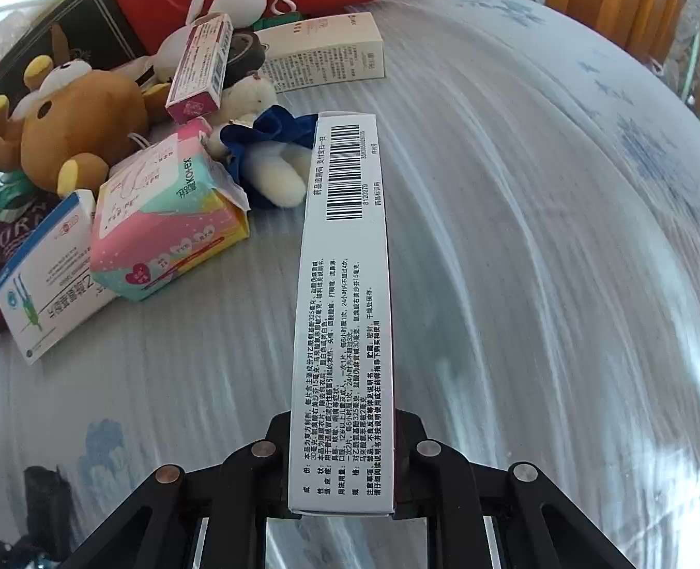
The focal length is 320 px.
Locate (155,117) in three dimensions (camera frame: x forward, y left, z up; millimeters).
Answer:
(196, 155, 139)

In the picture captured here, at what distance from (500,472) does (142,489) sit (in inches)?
3.62

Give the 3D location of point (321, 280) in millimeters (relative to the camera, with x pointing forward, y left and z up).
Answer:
(82, 7, 1)

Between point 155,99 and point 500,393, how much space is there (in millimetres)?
299

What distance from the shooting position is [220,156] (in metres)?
0.151

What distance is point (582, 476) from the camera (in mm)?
101

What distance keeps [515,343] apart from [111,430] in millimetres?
228

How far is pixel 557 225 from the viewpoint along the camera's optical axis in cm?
14.9

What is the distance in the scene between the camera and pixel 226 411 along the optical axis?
13.5 cm

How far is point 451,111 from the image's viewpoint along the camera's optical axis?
0.189 metres

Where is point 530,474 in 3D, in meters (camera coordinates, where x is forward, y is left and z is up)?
(0.059, -0.045, -0.046)

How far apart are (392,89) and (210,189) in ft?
0.509

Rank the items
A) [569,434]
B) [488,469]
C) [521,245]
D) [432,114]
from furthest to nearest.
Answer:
[432,114]
[521,245]
[569,434]
[488,469]

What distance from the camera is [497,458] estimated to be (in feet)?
0.370

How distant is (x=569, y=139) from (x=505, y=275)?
0.442 ft

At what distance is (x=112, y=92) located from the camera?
14.7 cm

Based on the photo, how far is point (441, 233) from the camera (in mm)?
155

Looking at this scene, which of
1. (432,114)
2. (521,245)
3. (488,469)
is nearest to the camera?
(488,469)

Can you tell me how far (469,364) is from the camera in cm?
13.0

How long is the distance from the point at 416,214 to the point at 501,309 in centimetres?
6.5

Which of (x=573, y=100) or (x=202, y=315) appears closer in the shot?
(x=202, y=315)

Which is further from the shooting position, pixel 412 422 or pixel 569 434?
pixel 569 434

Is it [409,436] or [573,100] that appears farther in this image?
[573,100]
